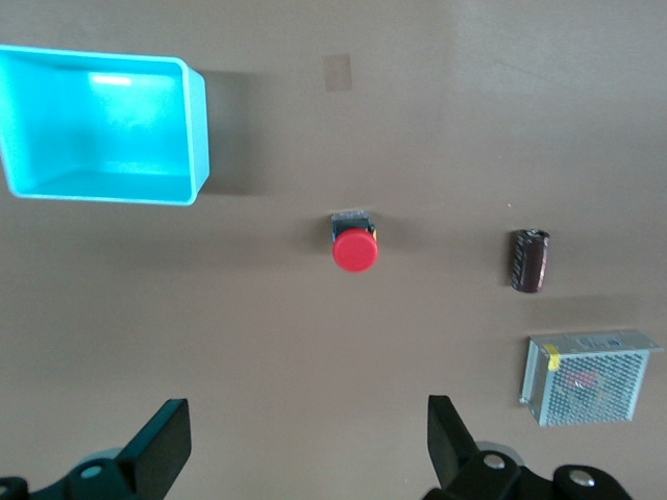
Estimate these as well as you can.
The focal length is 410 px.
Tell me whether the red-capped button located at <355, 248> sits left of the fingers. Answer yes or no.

no

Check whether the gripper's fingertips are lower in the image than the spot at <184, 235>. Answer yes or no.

yes

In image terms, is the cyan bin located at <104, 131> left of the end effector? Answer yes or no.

yes

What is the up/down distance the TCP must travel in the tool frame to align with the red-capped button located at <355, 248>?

5.2 centimetres up

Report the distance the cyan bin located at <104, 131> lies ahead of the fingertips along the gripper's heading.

21.9 centimetres

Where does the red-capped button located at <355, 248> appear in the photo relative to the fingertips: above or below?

above

